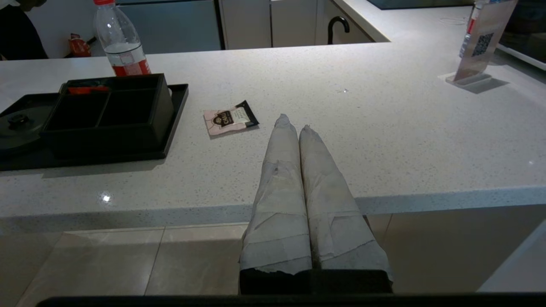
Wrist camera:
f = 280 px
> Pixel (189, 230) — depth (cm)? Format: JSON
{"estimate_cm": 141.5}
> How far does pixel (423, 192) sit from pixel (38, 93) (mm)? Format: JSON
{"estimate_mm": 825}
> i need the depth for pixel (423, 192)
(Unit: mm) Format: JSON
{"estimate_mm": 376}
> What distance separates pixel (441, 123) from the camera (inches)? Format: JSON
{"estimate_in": 19.5}
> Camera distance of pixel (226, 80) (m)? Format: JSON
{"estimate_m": 0.653}
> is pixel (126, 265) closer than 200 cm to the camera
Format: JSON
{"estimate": true}
